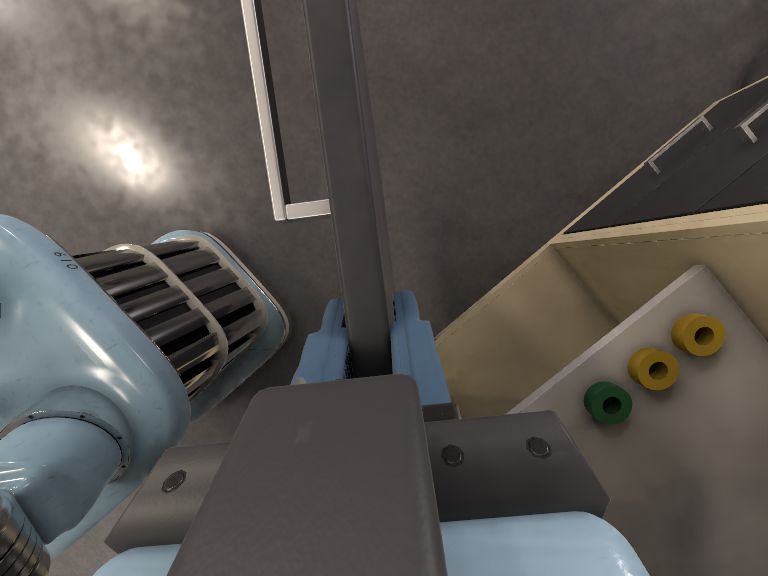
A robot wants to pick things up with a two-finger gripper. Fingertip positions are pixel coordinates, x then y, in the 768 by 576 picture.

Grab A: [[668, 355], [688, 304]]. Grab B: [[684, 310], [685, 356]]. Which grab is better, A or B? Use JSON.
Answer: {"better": "B", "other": "slips"}

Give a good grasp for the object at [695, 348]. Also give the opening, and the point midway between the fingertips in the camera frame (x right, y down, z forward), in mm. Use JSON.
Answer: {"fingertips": [[684, 359], [702, 307]], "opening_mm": 82, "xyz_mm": [466, 68, 441]}

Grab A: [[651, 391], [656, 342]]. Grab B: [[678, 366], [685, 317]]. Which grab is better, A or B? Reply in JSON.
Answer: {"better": "A", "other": "misses"}

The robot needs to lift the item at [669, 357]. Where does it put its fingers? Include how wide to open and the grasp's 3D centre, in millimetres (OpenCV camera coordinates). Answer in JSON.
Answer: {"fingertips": [[636, 390], [661, 343]], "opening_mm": 80, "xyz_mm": [405, 121, 448]}

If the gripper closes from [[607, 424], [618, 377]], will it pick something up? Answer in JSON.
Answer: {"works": true}

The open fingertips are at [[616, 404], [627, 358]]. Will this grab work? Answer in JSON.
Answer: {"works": false, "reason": "finger_hits_object"}

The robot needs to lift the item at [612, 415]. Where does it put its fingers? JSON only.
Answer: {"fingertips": [[588, 421], [621, 379]]}

